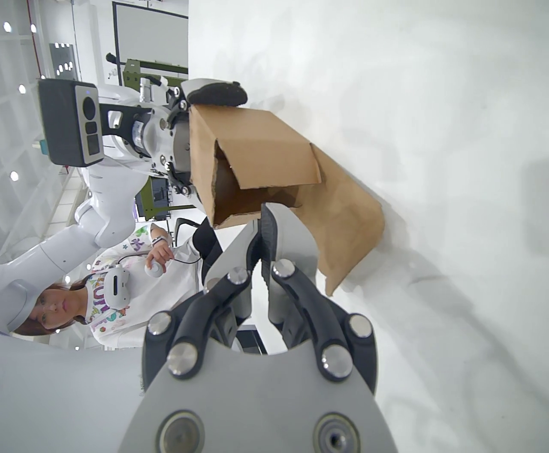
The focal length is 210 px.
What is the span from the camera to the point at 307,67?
0.515 feet

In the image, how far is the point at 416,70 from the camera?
9.3 centimetres

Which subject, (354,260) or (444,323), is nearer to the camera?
(444,323)

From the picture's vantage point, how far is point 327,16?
13.2cm

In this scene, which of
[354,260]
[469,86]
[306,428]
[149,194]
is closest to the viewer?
[306,428]

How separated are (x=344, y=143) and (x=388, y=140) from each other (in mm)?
32

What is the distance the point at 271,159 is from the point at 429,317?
0.132 meters

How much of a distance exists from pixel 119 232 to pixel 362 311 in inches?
20.89

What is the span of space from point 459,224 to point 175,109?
226mm

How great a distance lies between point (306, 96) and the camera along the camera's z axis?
0.536 ft

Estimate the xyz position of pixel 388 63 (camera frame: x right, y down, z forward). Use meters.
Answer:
(0.063, -0.080, 0.104)

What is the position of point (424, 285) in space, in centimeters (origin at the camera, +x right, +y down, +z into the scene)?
(8.3, 3.9, 10.4)

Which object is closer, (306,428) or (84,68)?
(306,428)

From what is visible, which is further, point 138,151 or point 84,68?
point 84,68

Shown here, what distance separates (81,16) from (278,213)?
663.5cm

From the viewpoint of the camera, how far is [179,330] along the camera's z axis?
63 mm

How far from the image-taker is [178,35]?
1100 millimetres

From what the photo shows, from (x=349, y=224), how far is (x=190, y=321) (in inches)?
4.37

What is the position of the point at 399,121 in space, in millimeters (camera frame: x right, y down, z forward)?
(68, -48, 104)

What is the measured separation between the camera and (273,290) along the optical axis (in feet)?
0.277

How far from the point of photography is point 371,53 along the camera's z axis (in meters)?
0.111

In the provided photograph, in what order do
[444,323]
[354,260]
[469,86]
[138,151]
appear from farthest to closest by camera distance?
[138,151]
[354,260]
[444,323]
[469,86]

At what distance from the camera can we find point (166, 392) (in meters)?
0.048
